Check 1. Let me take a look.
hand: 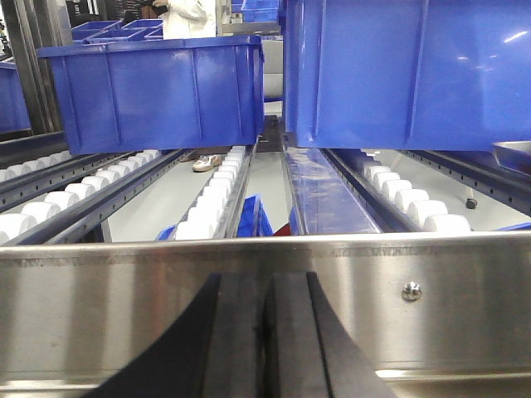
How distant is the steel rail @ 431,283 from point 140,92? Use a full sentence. Going straight from point 140,92 to the steel rail @ 431,283 covers 579 millimeters.
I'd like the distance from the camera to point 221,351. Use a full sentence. The camera sees point 221,351 at a depth of 78 millimeters.
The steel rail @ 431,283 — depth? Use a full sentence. The steel rail @ 431,283 appears at a camera distance of 194 millimeters.
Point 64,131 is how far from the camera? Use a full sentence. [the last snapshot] Looking through the camera, point 64,131 is about 701 millimeters away.
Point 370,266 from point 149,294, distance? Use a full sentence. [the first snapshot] Taking depth into account, point 370,266 and point 149,294 are 107 millimeters apart.
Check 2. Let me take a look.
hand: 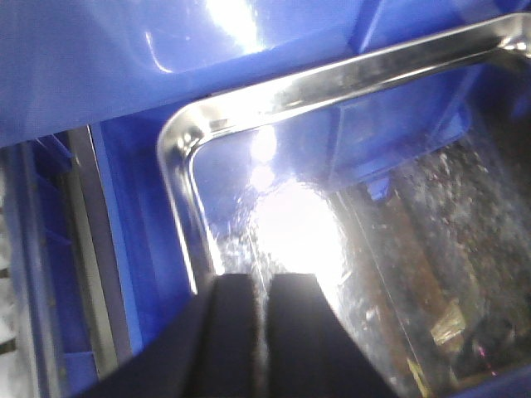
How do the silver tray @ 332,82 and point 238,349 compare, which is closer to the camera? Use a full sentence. In this photo, of the silver tray @ 332,82 and point 238,349, the one closer to the camera is point 238,349.
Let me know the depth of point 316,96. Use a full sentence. The camera is separated from point 316,96 by 276 millimeters.
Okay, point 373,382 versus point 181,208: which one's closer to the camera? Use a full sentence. Looking at point 373,382 and point 181,208, what sits nearer the lens is point 373,382.
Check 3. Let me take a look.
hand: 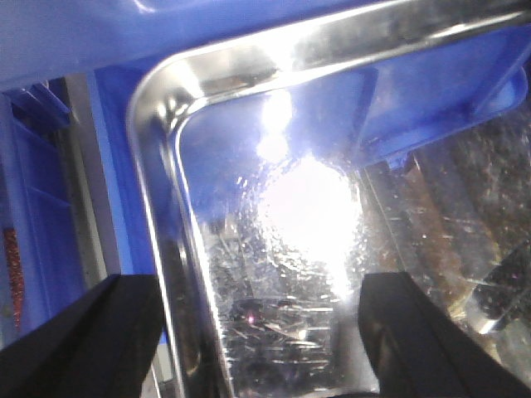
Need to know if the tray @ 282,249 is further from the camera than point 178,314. Yes.
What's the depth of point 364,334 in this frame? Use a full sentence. The distance between the camera and point 364,334 comes out to 107 millimeters.
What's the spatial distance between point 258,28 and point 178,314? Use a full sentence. Point 258,28 and point 178,314 are 93 millimeters apart.
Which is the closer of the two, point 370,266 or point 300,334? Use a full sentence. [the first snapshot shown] Comparing how far point 370,266 and point 300,334 are from the camera, the nearer is point 300,334.
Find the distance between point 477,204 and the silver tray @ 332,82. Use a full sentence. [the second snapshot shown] Point 477,204 and the silver tray @ 332,82 are 117 millimeters apart.
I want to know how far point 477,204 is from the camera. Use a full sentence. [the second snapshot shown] Point 477,204 appears at a camera distance of 245 millimeters.
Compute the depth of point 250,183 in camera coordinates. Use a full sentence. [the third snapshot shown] Seen from the camera, point 250,183 lies at a depth of 183 millimeters.
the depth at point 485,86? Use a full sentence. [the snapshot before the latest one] The distance between the lens and point 485,86 is 284 millimeters.
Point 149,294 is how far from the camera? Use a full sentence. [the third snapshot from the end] The picture puts point 149,294 at a depth of 202 millimeters.
